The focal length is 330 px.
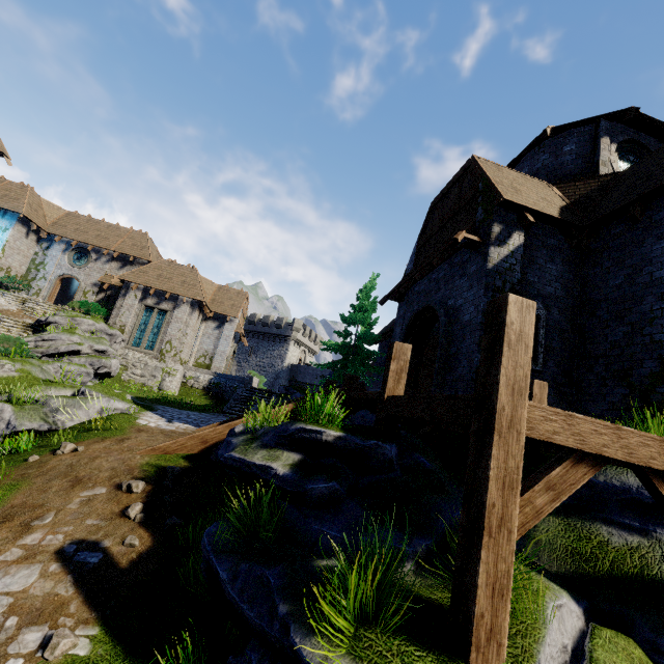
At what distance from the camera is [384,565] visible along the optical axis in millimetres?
3346

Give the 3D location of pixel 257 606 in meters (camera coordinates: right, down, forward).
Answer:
(-0.81, 2.98, 3.61)

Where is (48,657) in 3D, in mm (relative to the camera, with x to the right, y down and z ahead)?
(-3193, 3660, 3736)

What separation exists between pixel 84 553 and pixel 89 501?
1.21 m

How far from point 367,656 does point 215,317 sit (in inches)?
1197

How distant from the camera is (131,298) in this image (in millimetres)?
26625

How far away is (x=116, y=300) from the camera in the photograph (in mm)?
29375

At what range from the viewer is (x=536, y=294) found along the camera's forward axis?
915 cm

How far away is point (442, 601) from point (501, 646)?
62cm

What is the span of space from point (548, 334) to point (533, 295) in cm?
113

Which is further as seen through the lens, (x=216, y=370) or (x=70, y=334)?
(x=216, y=370)

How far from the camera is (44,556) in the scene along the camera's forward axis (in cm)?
492

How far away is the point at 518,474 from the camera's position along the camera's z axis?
302 centimetres

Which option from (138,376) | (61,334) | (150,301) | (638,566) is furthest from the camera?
(150,301)

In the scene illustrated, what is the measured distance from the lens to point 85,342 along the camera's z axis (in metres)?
19.7

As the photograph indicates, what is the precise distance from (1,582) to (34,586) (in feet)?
1.41

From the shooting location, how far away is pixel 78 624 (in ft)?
13.7

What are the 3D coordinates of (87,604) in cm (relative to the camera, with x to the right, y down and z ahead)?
(-326, 363, 443)

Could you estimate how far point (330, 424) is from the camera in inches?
228

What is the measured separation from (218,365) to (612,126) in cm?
2906

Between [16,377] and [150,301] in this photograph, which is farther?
[150,301]

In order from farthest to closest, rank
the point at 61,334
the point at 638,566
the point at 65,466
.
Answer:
the point at 61,334 > the point at 65,466 > the point at 638,566

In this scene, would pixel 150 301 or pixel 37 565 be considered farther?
pixel 150 301
